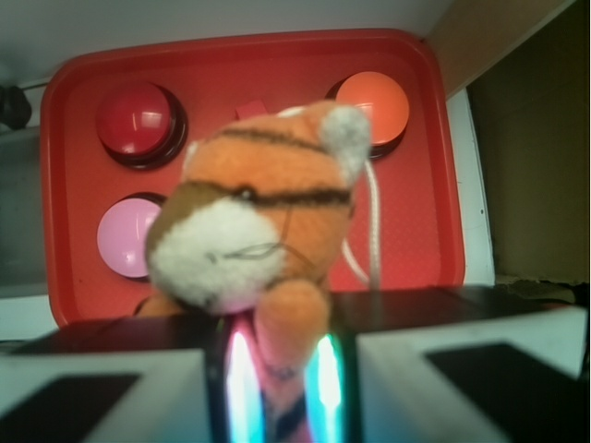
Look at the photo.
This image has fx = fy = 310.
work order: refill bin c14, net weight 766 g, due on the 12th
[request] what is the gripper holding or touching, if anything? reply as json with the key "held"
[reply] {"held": "plush tiger"}
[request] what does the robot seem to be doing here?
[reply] it seems to be picking up or putting down a soft toy over a tray.
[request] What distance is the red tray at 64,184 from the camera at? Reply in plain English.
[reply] The red tray at 64,184 sits about 29.8 cm away.
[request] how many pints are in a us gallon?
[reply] there are 8 pints in a us gallon.
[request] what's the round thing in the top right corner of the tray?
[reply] an orange dome-shaped button
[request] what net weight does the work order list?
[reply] 766 g
